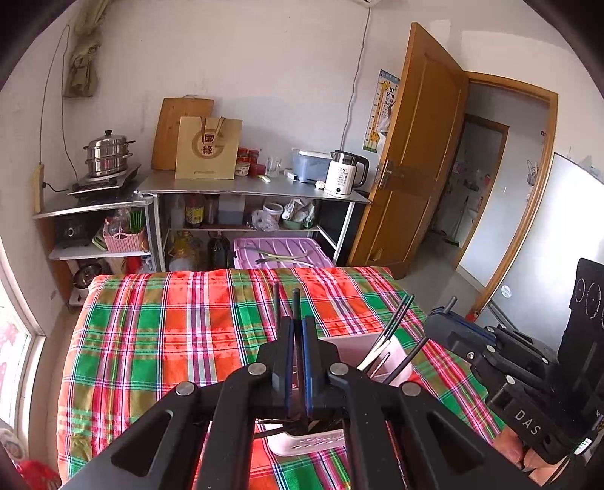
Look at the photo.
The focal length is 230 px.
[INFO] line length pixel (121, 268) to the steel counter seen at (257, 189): 0.960m.
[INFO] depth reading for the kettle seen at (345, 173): 1.098m.
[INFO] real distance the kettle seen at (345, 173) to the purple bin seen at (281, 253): 0.573m.
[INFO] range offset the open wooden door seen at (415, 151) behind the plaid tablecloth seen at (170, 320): 0.827m.
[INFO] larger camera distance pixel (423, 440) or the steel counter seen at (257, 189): The steel counter seen at (257, 189).
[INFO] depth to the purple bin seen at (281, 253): 1.342m.
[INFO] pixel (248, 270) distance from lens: 0.527m.
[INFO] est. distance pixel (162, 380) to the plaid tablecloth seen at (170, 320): 0.122m.
